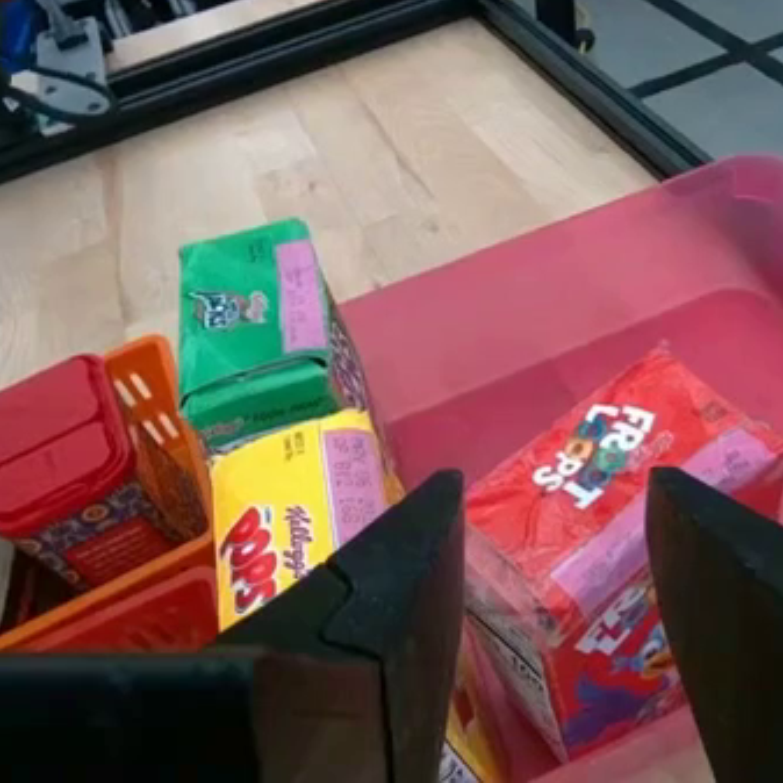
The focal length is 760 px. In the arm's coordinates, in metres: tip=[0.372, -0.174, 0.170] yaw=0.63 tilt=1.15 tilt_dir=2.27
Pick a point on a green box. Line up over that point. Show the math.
Green box: pixel (268, 356)
Going straight down, the gripper lands at: (577, 639)
Gap right in the image ≈ -0.074 m
Gap up in the image ≈ 0.081 m
Image right, in the arm's axes = (cos(yaw), sin(yaw)) = (cos(0.63), sin(0.63)) = (0.808, 0.589)
Image up, in the arm's axes = (-sin(yaw), cos(yaw)) = (-0.589, 0.808)
Move = gap right × image right + gap up × image up = -0.074 × (0.808, 0.589) + 0.081 × (-0.589, 0.808) = (-0.108, 0.022) m
Target = tip + move = (0.372, -0.174) + (-0.108, 0.022) = (0.264, -0.152) m
Length of the move = √((-0.108)² + 0.022²) = 0.110 m
Lined up already (within 0.02 m)? 0.110 ≥ 0.02, so no
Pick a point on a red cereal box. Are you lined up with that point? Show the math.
Red cereal box: pixel (561, 598)
Going straight down, the gripper lands at: (577, 639)
Gap right in the image ≈ -0.002 m
Gap up in the image ≈ 0.007 m
Image right, in the arm's axes = (cos(yaw), sin(yaw)) = (cos(0.63), sin(0.63)) = (0.808, 0.589)
Image up, in the arm's axes = (-sin(yaw), cos(yaw)) = (-0.589, 0.808)
Move = gap right × image right + gap up × image up = -0.002 × (0.808, 0.589) + 0.007 × (-0.589, 0.808) = (-0.006, 0.004) m
Target = tip + move = (0.372, -0.174) + (-0.006, 0.004) = (0.366, -0.170) m
Length of the move = √((-0.006)² + 0.004²) = 0.007 m
Lined up (within 0.02 m)? 0.007 < 0.02, so yes
